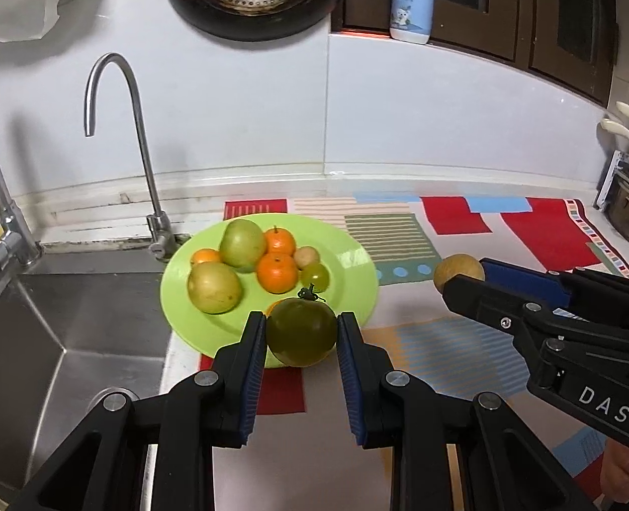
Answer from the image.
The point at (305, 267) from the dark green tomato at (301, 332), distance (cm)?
19.4 cm
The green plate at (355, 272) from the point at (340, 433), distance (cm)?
16.5 cm
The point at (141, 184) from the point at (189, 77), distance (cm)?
17.4 cm
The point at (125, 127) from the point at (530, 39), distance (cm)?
71.6 cm
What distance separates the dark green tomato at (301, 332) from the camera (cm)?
11.0 cm
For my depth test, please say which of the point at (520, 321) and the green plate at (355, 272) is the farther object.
The green plate at (355, 272)
